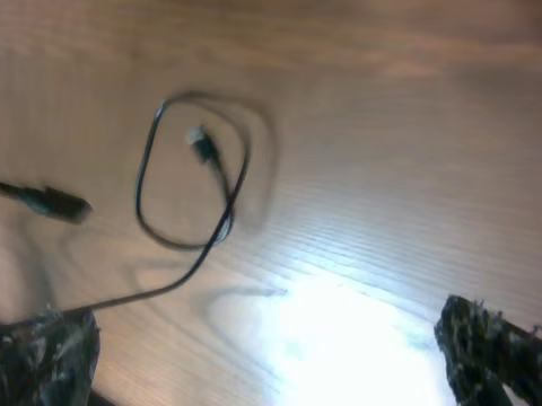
Query: Find the depth of the point at <363, 129>.
Result: 26.2 cm.
Query: how far away is the point at <451, 256> from the camera in this shot
Result: 24.6 cm.
Query: Relative to the camera, is the point at <153, 179> farther off than the point at <297, 108>?
Result: Yes.
Query: How far off is the point at <141, 116> from whoever took this picture?
Result: 35.2 cm.
